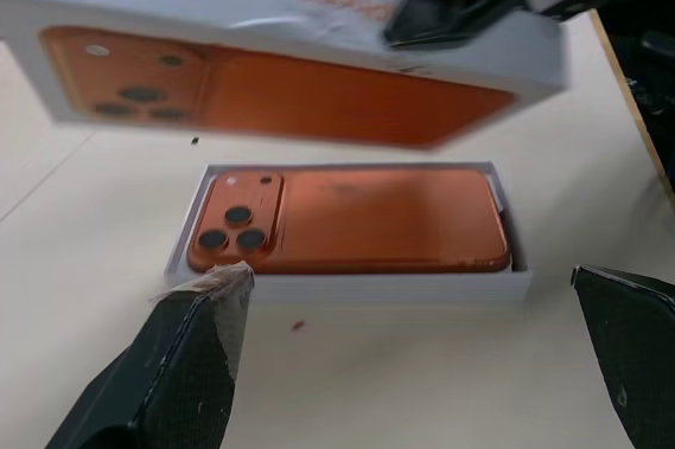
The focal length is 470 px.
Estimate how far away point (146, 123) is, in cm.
19.7
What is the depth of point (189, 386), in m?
0.068
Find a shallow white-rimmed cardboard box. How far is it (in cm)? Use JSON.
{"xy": [505, 287], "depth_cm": 22.8}
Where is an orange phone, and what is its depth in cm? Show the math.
Pixel: (292, 220)
Opposite edges: (198, 220), (500, 220)
Span in pixels = 500 - 198 = 302 px
True span: about 16.1 cm
Distance from the camera = focal length * true span / span in pixels = 470 * 16.1 / 302 = 25.1 cm
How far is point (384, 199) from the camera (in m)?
0.259
